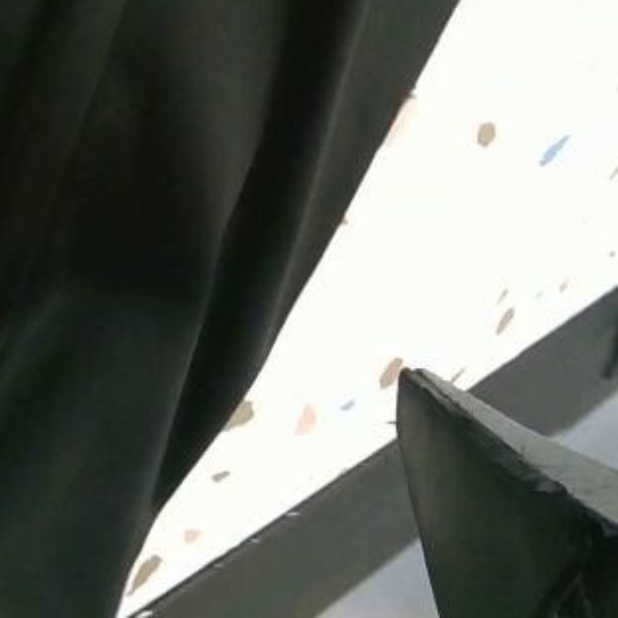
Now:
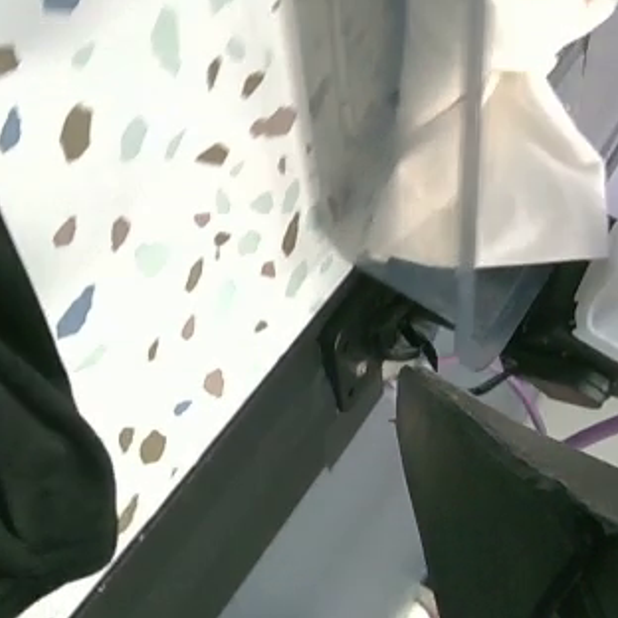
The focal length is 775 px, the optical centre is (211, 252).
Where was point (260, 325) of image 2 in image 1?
[614, 251]
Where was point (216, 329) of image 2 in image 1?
[597, 233]
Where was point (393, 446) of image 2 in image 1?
[596, 444]
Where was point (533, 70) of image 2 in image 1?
out of view
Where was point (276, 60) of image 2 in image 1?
out of view
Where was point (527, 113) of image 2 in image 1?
out of view
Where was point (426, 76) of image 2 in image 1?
out of view
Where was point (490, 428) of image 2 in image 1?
on the gripper
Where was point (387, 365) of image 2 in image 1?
out of view
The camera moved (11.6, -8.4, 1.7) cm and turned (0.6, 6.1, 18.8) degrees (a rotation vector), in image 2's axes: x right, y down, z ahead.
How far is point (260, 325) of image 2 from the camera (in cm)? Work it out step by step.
In image 1: (614, 251)
Lens distortion: small
Without the rotation = (614, 251) rotated by (-0.6, -6.1, -18.8) degrees = (496, 148)
Parallax in x = 496 − 260 = 236 px
Pixels from centre = 496 − 211 = 285 px
Depth = (focal length × move right − pixels from centre × move ahead) ÷ parallax = (775 × 11.6 − 285 × 1.7) ÷ 236 = (8990 − 484.5) ÷ 236 = 8505.5 ÷ 236 = 36.0 cm
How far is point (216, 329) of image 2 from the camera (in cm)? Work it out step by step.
In image 1: (597, 233)
Lens distortion: small
Without the rotation = (597, 233) rotated by (-0.6, -6.1, -18.8) degrees = (476, 137)
Parallax in x = 476 − 216 = 260 px
Pixels from centre = 476 − 211 = 265 px
Depth = (focal length × move right − pixels from centre × move ahead) ÷ parallax = (775 × 11.6 − 265 × 1.7) ÷ 260 = (8990 − 450.5) ÷ 260 = 8539.5 ÷ 260 = 32.8 cm
